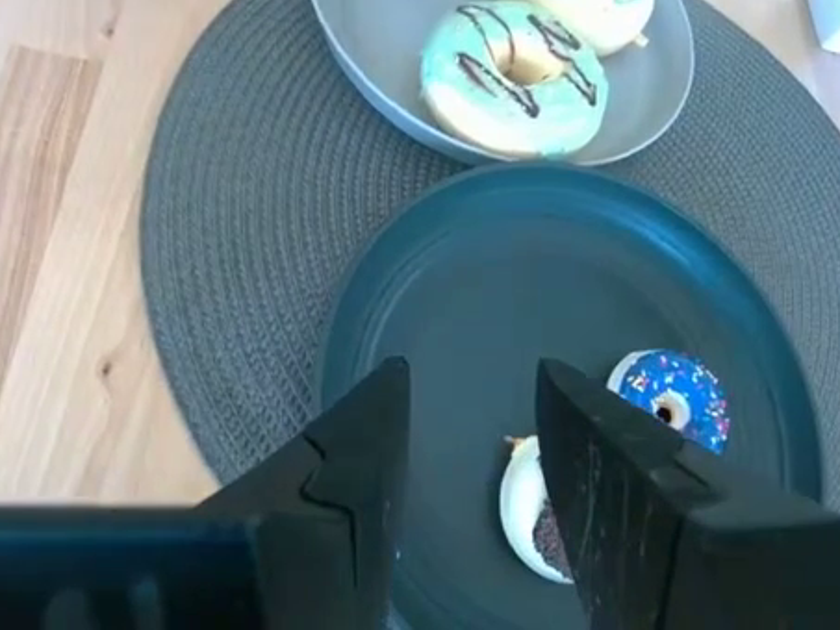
### Which of the chocolate donut at <533, 506> or the blue donut at <668, 399> does not have the other one to its left, from the camera's view? Return JSON.
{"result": "the chocolate donut"}

### Approaching the blue donut at <668, 399> to sweep it over to the chocolate donut at <533, 506>: come at it from the left or right, in camera terms? Return JSON.
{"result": "right"}

### Suppose the image is a map with north at the bottom. Is the blue donut at <668, 399> north of the chocolate donut at <533, 506>? Return JSON.
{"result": "no"}

